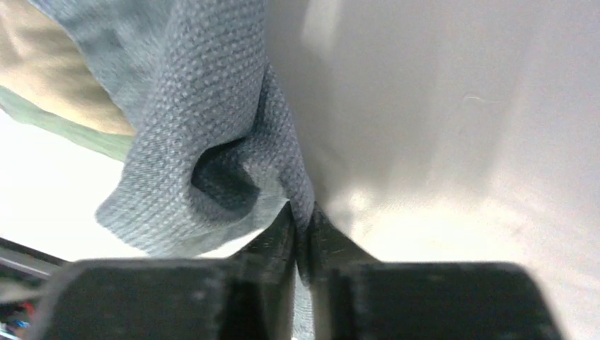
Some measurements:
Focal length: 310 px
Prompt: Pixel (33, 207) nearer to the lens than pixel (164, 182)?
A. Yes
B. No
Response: B

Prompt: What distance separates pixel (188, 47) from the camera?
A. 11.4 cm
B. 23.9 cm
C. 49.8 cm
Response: A

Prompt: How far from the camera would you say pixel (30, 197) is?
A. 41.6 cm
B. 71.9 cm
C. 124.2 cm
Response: A

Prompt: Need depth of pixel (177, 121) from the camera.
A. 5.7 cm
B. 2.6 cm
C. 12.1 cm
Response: C

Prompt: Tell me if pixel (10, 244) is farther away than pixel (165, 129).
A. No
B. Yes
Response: B

